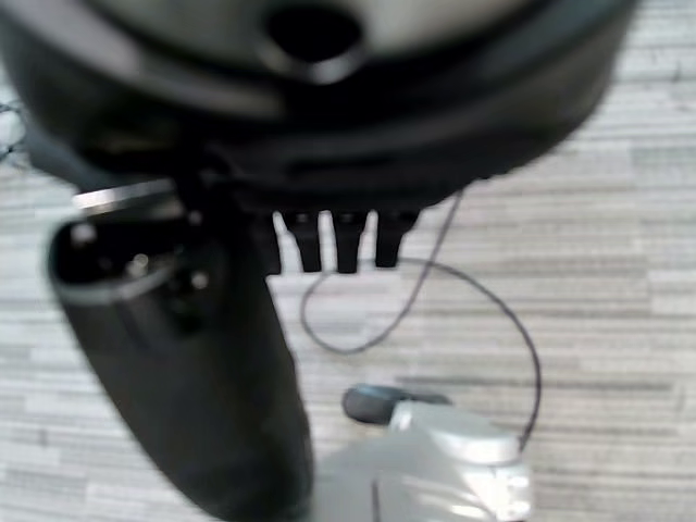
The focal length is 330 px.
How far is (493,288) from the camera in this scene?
575 mm

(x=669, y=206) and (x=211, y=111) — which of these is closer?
(x=211, y=111)

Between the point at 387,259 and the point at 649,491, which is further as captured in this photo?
the point at 649,491

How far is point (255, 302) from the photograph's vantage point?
0.067 meters

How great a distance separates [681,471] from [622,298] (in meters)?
0.282

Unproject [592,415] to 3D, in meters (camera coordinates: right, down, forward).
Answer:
(0.400, 0.235, 0.529)

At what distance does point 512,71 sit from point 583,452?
68.2 cm

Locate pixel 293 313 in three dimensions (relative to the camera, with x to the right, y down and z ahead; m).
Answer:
(-0.105, 0.081, 0.635)

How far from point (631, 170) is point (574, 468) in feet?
1.671

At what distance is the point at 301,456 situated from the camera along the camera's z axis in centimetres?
9.1

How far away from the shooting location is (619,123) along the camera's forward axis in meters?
0.565

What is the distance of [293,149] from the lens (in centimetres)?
5.4

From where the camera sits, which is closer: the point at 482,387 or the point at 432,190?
the point at 432,190

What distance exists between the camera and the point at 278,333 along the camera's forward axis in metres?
0.076

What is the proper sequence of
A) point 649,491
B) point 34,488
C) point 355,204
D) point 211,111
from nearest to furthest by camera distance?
point 211,111
point 355,204
point 649,491
point 34,488

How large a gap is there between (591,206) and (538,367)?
29.3 centimetres

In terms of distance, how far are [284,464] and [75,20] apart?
0.092 metres

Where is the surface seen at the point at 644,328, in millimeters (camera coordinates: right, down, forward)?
(487, 93, 530)

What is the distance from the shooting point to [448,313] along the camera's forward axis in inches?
22.81

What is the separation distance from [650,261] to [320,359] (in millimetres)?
590

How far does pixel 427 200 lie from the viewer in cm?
7.0

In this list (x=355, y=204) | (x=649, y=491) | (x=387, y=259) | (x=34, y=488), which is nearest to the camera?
(x=355, y=204)

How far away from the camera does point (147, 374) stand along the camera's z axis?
0.189 ft
